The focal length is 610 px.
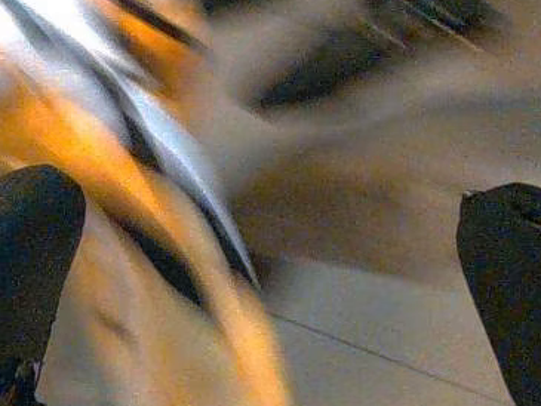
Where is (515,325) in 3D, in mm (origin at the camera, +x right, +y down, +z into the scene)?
(34, 17, 89)

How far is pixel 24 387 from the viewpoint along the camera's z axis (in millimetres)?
78

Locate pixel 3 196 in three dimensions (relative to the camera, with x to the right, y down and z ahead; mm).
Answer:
(-38, -1, 83)

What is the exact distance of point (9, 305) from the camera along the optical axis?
0.239 ft

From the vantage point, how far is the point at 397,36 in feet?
0.628

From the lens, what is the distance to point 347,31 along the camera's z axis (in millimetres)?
188

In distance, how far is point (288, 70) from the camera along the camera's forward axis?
0.619ft

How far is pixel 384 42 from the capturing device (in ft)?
0.628

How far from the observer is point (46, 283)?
0.088 meters

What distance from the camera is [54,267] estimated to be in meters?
0.091

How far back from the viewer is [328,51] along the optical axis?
7.36 inches

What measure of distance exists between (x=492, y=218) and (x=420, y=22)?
113mm

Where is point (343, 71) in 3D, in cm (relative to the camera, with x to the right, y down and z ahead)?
(2.3, -4.1, 18.9)

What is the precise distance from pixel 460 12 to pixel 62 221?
0.144 m
